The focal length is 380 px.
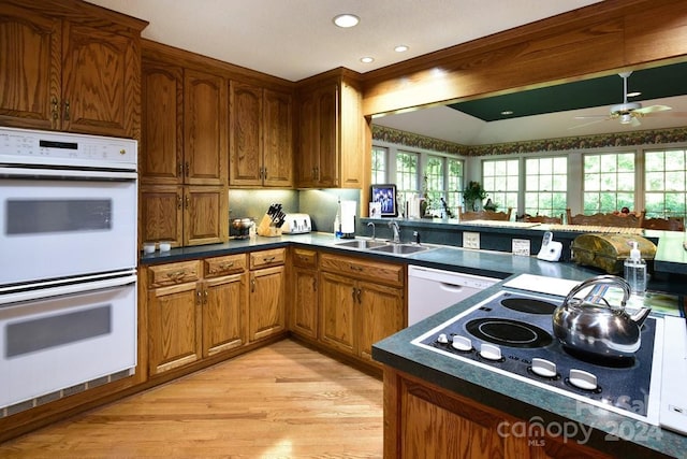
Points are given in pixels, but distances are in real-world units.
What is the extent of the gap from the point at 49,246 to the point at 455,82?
2.77m

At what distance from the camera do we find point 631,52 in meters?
2.07

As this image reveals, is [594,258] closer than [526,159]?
Yes

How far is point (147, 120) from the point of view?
2.72m

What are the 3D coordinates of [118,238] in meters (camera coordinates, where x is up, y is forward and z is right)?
(-0.05, 2.26, -1.35)

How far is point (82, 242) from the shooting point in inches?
83.6

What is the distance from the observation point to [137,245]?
2.37 m

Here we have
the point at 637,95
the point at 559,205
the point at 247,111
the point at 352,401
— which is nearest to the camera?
the point at 352,401

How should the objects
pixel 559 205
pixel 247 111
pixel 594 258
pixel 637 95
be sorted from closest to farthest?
1. pixel 594 258
2. pixel 247 111
3. pixel 637 95
4. pixel 559 205

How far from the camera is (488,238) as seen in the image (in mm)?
2688

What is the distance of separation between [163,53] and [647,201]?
26.4ft

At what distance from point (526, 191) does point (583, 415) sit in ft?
27.5

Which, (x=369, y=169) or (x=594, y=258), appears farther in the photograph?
(x=369, y=169)

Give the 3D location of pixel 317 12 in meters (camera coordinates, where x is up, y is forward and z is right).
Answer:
(1.29, 2.24, -0.16)

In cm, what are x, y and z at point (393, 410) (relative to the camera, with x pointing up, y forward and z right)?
(-48, 100, 13)

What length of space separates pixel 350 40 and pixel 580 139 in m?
6.73

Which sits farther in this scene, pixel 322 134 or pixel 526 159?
pixel 526 159

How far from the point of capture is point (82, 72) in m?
2.17

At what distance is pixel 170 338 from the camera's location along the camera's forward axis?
260 centimetres

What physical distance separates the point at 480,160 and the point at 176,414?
821 centimetres

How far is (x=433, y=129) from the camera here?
6.92 meters

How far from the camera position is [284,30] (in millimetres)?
2484

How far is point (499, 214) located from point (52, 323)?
420cm
